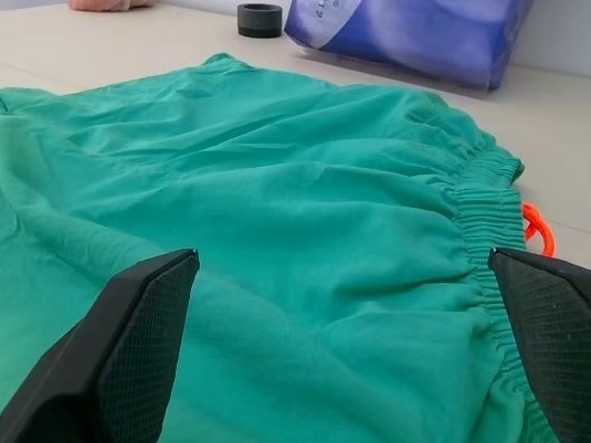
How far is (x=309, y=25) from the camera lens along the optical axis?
1.604 ft

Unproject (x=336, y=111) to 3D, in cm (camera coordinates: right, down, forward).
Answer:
(3.0, -7.9, 31.4)

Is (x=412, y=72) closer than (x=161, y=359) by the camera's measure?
No

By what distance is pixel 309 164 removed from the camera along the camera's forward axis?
239mm

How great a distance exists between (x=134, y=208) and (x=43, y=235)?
0.042 meters

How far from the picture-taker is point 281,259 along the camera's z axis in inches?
8.14

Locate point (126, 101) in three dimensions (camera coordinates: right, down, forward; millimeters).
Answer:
(-137, -98, 354)

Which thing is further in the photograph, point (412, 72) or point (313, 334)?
point (412, 72)

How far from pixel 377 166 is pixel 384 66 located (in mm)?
292

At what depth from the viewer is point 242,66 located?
17.05 inches

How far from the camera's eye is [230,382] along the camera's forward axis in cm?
14.6

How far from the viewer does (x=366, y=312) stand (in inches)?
6.81

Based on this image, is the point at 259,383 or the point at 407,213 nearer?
the point at 259,383

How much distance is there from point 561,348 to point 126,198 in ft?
0.670

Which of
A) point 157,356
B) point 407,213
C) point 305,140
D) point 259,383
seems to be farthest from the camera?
point 305,140

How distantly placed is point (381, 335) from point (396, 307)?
0.082 ft

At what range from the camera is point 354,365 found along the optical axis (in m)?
0.152

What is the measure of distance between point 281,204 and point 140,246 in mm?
69

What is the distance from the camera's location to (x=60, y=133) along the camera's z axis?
296 mm

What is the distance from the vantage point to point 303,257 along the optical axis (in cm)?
20.5

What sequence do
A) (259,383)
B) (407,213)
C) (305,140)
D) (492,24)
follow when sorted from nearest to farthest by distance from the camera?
(259,383)
(407,213)
(305,140)
(492,24)

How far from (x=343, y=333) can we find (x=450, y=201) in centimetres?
10.4

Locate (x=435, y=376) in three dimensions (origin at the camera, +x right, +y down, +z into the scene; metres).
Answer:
(0.047, 0.052, 0.144)
